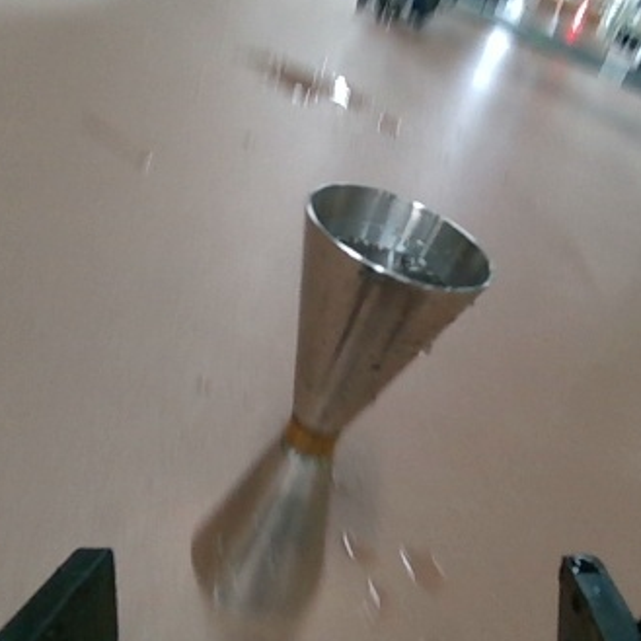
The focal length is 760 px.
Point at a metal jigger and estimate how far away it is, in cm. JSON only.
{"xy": [355, 318], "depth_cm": 19.6}
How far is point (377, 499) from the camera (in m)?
0.28
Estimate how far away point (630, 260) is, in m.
0.65
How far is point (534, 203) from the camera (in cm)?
68.4
